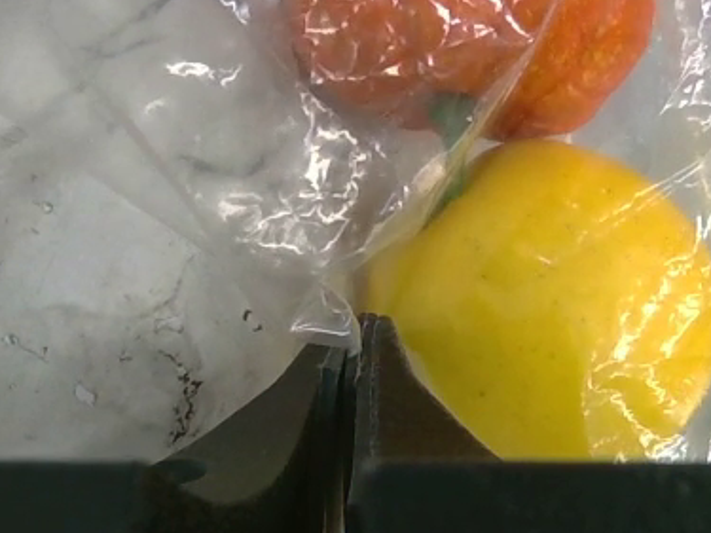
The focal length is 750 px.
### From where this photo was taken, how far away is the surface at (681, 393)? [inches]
5.6

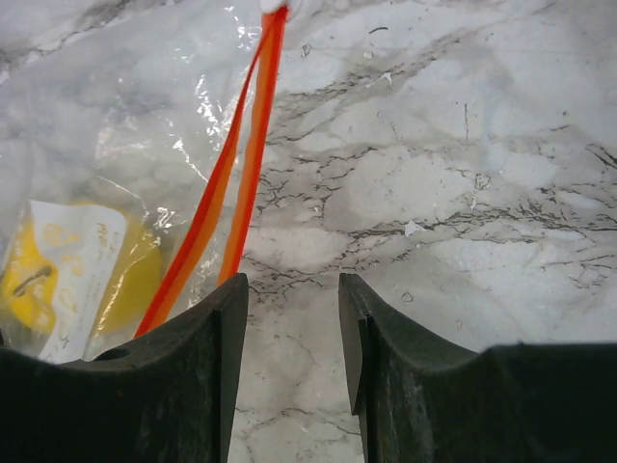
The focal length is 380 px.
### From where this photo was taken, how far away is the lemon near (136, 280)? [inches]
10.4

